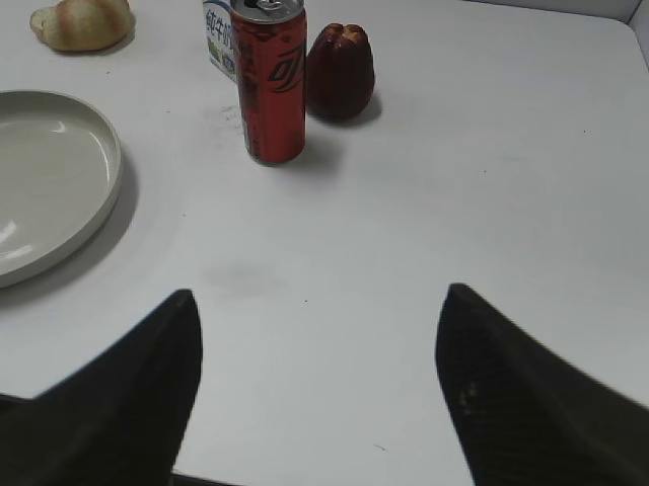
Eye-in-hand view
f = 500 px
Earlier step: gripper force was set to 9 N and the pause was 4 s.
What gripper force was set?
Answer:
9 N
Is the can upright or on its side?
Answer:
The can is standing upright.
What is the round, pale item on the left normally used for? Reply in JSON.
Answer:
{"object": "plate", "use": "holding or serving food"}
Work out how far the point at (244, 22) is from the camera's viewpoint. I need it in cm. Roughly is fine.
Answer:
About 34 centimeters.
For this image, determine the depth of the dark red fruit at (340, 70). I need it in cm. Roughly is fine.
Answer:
About 44 centimeters.
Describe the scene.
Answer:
A white table holds a red drink can, a dark red fruit, a carton with Chinese writing and a tan, rounded food-like item near the back. A pale round plate sits at the left edge. Two dark gripper fingers reach in from the bottom, with nothing between them.
